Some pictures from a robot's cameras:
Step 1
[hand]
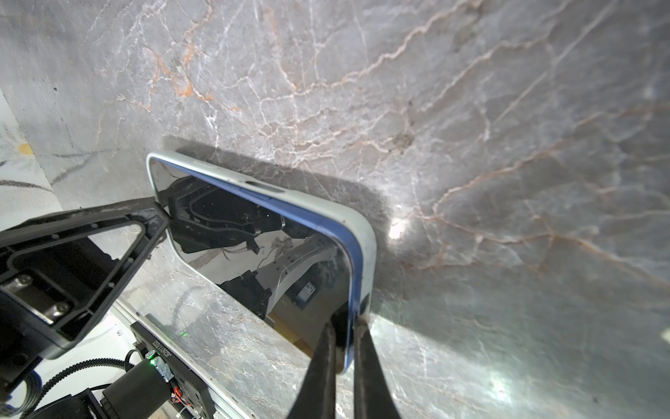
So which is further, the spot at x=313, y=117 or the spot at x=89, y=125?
The spot at x=89, y=125.
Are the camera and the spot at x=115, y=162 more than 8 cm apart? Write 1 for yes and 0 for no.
1
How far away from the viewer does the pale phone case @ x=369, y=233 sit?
8.8 cm.
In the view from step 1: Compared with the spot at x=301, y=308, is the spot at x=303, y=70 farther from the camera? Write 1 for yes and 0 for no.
0
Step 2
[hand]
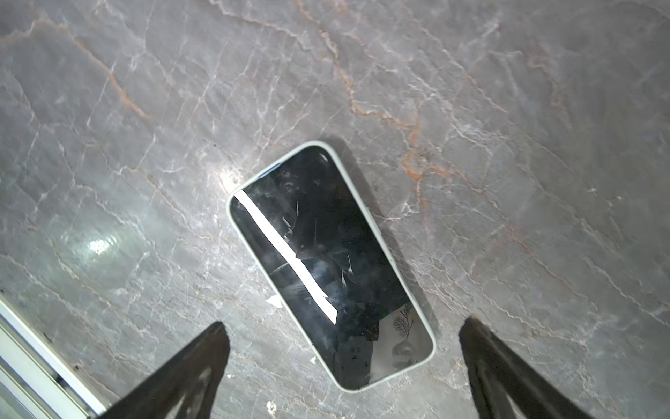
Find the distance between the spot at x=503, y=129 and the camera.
13.6 cm.
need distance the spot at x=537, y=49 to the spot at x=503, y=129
4.1 cm.
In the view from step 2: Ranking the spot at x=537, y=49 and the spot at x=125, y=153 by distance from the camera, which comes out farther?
The spot at x=125, y=153.
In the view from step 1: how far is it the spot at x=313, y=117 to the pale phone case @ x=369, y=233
4.5 cm.
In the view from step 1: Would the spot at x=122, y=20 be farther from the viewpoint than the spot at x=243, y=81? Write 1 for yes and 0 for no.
1
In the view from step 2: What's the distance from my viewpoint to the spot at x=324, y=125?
14.1 cm.
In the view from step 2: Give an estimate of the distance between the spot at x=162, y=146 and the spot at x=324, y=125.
10.4 cm.
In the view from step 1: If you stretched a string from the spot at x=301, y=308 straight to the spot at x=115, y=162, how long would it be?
22.0 cm.
